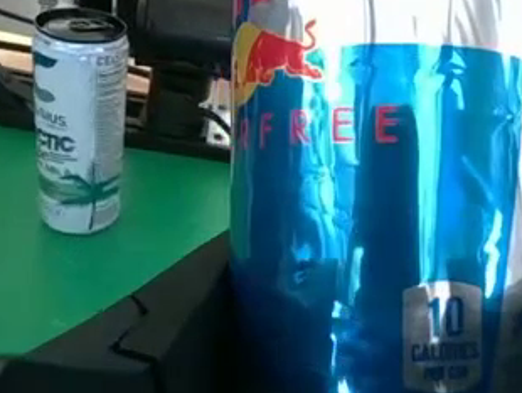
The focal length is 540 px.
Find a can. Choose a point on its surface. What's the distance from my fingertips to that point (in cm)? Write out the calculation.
Where the fingertips would meet: pixel (378, 250), depth ≈ 10.9 cm
Can: pixel (79, 37), depth ≈ 32.8 cm
Forward = object depth - fingertip depth = 32.8 - 10.9 = 21.9 cm
Right of the fingertips ≈ -16.0 cm
Down from the fingertips ≈ -9.1 cm
Distance = sqrt(forward^2 + right^2 + down^2) = sqrt(21.9^2 + (-16.0)^2 + (-9.1)^2) = 28.6 cm
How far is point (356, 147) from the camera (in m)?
0.07
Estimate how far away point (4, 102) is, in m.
0.47
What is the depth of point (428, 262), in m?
0.07
